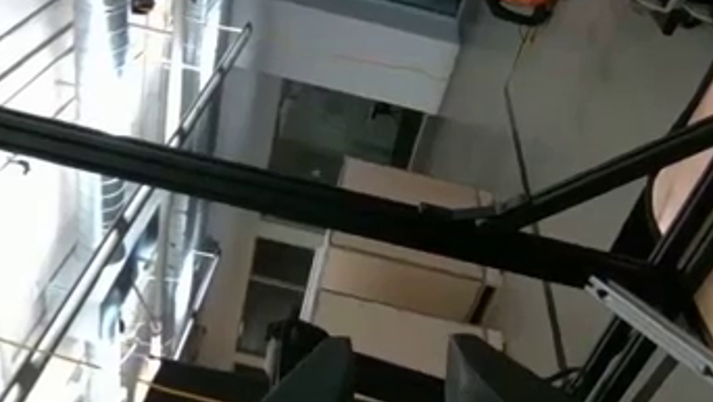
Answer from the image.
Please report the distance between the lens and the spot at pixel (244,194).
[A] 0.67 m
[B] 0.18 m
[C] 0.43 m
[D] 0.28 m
[A] 0.67 m
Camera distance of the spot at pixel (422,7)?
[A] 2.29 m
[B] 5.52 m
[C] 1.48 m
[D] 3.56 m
[B] 5.52 m
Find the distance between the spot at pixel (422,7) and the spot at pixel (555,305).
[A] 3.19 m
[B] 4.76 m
[A] 3.19 m
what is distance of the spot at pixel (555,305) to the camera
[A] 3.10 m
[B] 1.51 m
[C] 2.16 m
[A] 3.10 m
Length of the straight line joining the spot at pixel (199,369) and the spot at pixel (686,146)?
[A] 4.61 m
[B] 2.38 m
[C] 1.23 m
[B] 2.38 m
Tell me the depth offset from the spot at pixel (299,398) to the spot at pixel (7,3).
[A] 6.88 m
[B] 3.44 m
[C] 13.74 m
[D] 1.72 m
[B] 3.44 m
